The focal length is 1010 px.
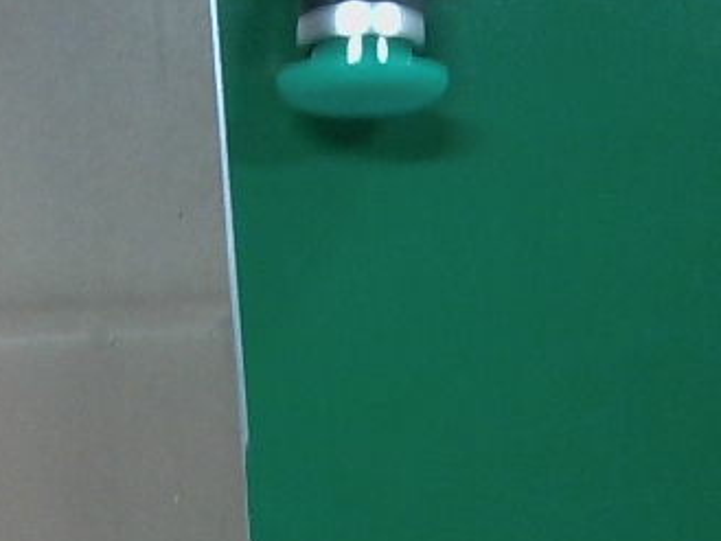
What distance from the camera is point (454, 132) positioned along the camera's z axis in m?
0.225

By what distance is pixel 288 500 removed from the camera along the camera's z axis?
226mm

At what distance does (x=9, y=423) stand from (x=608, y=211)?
7.10 inches

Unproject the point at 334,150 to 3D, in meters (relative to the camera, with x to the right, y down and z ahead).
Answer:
(-0.006, -0.027, 0.224)

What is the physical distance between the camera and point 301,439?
225 mm

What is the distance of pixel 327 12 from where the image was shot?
20.7cm

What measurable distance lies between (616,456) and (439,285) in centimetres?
5.7

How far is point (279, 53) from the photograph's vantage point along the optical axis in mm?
223

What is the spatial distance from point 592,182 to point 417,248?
42 mm

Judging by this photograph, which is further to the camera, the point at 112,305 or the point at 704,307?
the point at 112,305

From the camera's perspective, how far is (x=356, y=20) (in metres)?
0.206

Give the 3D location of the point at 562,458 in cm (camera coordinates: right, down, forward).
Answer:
(4.6, 4.3, 22.9)

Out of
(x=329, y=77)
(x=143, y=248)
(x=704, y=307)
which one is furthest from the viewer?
(x=143, y=248)

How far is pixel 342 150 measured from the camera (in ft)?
0.735

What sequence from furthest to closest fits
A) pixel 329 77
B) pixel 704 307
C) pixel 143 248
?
pixel 143 248, pixel 704 307, pixel 329 77

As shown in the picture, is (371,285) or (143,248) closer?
(371,285)

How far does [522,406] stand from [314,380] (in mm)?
47

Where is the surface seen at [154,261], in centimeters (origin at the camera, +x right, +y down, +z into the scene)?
(-5.9, -0.3, 29.3)

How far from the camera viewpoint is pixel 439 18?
22.3 cm

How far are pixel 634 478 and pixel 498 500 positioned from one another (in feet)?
0.104

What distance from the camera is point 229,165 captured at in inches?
8.76

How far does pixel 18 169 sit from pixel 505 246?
5.78 inches
